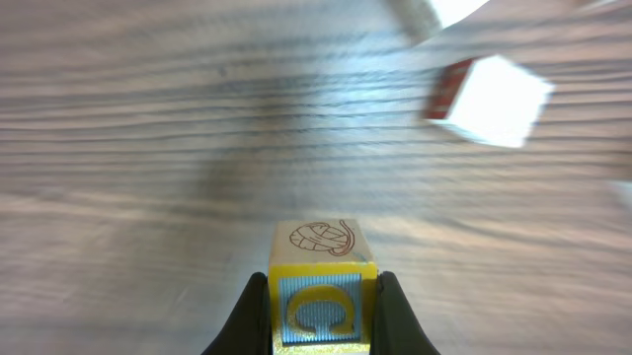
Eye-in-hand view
I need to know which of the point at 62,82 and the point at 541,186 is farther from the camera. Answer in JSON. Answer: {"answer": "point at 541,186"}
How far is the point at 571,271 from me, looking through this camera in cm? Answer in JSON. Answer: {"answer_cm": 20.3}
i need the depth for the point at 138,251
Use cm. Answer in JSON. Answer: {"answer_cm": 17.9}
How far into the scene is the point at 436,164, counting from the camera in cm? Answer in JSON. Answer: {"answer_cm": 18.5}
What's the z-distance of the point at 44,317 from the camera in cm? Answer in JSON. Answer: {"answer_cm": 18.1}
distance camera the point at 74,225
Use cm. Answer in JSON. Answer: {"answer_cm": 17.4}
Measure the point at 44,317 to the point at 541,186, straight line. Use cm. Answer in JSON. Answer: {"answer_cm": 30.1}
